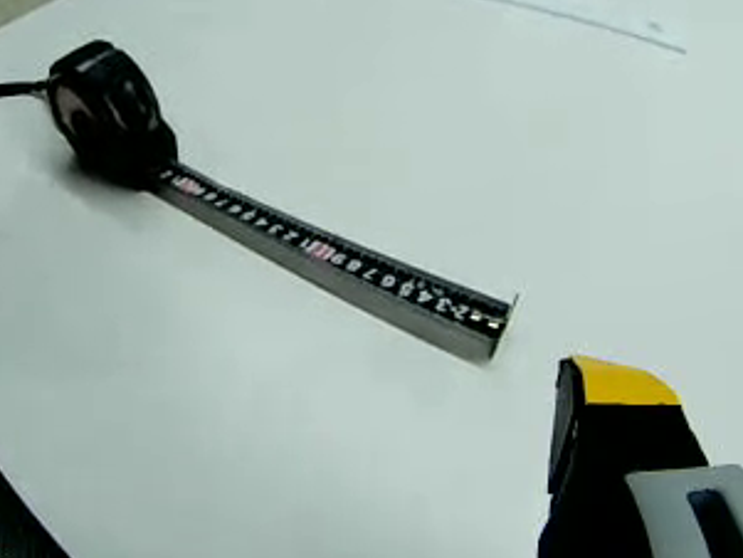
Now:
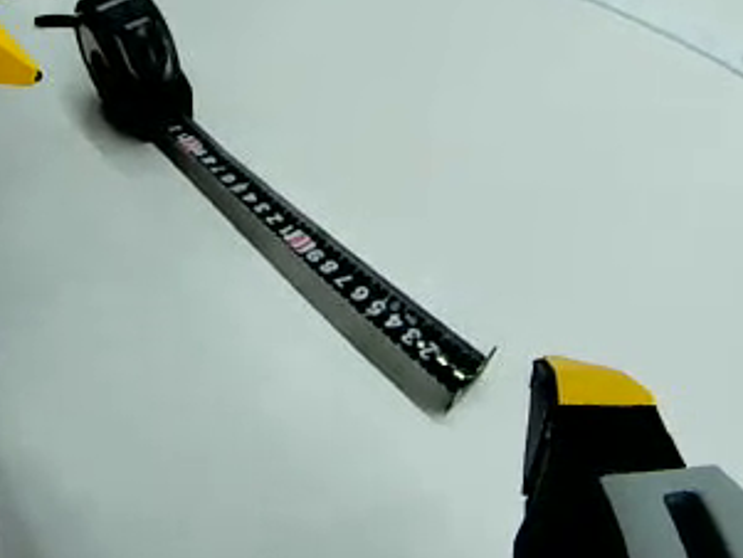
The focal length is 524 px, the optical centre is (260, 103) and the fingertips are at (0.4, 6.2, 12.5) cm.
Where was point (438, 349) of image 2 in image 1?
[469, 308]
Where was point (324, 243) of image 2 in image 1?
[342, 247]
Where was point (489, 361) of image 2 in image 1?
[515, 307]
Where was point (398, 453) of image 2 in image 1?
[432, 414]
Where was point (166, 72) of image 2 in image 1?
[151, 122]
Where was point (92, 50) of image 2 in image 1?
[74, 110]
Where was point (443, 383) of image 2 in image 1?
[483, 334]
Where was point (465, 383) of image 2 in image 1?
[500, 330]
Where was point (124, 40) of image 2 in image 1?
[111, 96]
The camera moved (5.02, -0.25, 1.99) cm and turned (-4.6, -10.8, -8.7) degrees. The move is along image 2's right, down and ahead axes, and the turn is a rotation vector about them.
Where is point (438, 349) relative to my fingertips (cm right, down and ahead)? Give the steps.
In image 1: (469, 308)
Lens distortion: large, but it has little effect on this depth
With the camera's turn undone = (469, 308) rotated by (4.6, 10.8, 8.7) degrees = (551, 316)
Shift in x = 551 - 438 = 113 px
Pixels from centre = 551 - 260 = 291 px
Depth = (focal length · move right - pixels from centre · move ahead) / shift = (524 · 5.02 - 291 · 1.99) / 113 = (2630.48 - 579.09) / 113 = 2051.39 / 113 = 18.2 cm
Right of the camera ≈ 7.0 cm
Down from the camera ≈ 9.7 cm
Offset = (right, down, depth) - fingertips = (7.0, 9.7, 18.2) - (0.4, 6.2, 12.5) = (6.6, 3.5, 5.7) cm
Is that point where the fingertips would close? no
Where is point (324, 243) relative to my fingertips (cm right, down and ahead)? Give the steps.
In image 1: (342, 247)
Lens distortion: small
With the camera's turn undone = (342, 247) rotated by (4.6, 10.8, 8.7) degrees = (424, 227)
Shift in x = 424 - 324 = 100 px
Pixels from centre = 424 - 260 = 164 px
Depth = (focal length · move right - pixels from centre · move ahead) / shift = (524 · 5.02 - 164 · 1.99) / 100 = (2630.48 - 326.36) / 100 = 2304.12 / 100 = 23.0 cm
Right of the camera ≈ 2.9 cm
Down from the camera ≈ 6.3 cm
Offset = (right, down, depth) - fingertips = (2.9, 6.3, 23.0) - (0.4, 6.2, 12.5) = (2.5, 0.1, 10.5) cm
Is that point where the fingertips would close? no
